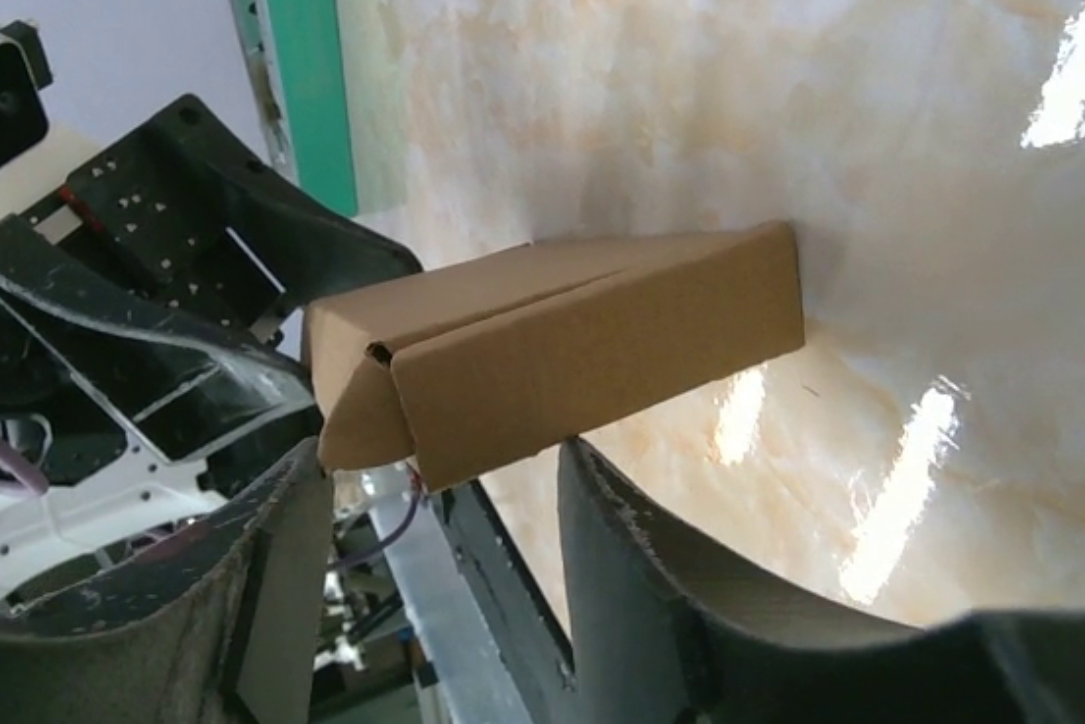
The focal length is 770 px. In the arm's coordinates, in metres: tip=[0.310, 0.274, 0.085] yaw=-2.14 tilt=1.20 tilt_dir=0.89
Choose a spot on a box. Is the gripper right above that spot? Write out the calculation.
Box: pixel (297, 8)
Going straight down, the gripper lands at: (492, 439)
Gap right in the image ~ -0.376 m
Gap up in the image ~ -0.051 m, ignoring height (the point only appears above the landing spot because of the viewpoint)
Image right, in the arm's axes = (cos(yaw), sin(yaw)) = (cos(-2.14), sin(-2.14)) = (-0.539, -0.842)
Image up, in the arm's axes = (-sin(yaw), cos(yaw)) = (0.842, -0.539)
Move = gap right * image right + gap up * image up = -0.376 * (-0.539, -0.842) + (-0.051) * (0.842, -0.539) = (0.160, 0.344) m
Target = tip + move = (0.310, 0.274) + (0.160, 0.344) = (0.470, 0.618) m
Length of the move = sqrt(0.160**2 + 0.344**2) = 0.379 m
Lined up (within 0.02 m)? 0.379 >= 0.02, so no
